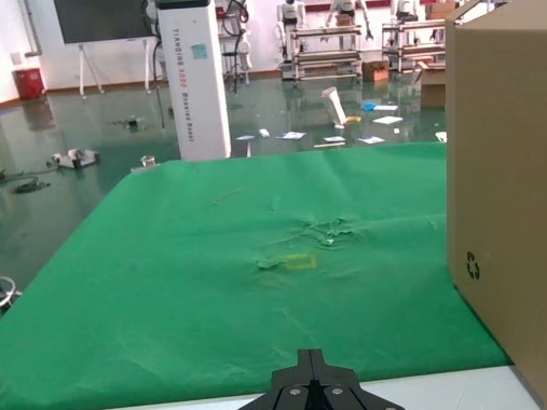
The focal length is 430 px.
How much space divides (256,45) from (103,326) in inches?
241.78

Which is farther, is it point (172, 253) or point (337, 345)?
point (172, 253)

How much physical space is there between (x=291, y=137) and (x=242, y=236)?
3152 millimetres

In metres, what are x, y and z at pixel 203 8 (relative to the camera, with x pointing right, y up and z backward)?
(-0.410, 1.153, -2.473)

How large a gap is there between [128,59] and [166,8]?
4.093 meters

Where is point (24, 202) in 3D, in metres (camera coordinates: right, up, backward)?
(-1.688, 0.018, -2.871)

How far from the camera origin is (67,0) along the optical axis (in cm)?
562.0

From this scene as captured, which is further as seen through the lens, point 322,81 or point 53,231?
point 322,81

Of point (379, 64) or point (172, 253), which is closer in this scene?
point (172, 253)

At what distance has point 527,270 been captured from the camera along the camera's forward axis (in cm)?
28.9

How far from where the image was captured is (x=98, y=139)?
415.0 centimetres

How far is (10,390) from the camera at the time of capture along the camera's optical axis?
1.173ft

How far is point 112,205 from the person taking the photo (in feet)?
2.291

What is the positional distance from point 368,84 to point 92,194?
3.821 metres

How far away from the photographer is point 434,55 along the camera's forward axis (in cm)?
545.7

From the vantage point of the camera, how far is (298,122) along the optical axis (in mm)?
4111

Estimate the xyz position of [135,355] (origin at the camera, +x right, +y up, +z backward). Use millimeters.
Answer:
(-126, -137, -386)

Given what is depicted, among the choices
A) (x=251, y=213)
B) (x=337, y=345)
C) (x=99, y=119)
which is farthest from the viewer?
(x=99, y=119)

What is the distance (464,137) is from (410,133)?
3.308 metres

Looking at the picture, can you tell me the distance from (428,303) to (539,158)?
0.206 meters

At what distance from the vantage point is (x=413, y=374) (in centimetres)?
34.0

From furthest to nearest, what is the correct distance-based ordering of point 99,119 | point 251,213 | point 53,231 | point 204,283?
1. point 99,119
2. point 53,231
3. point 251,213
4. point 204,283

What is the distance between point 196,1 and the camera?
245.7 cm
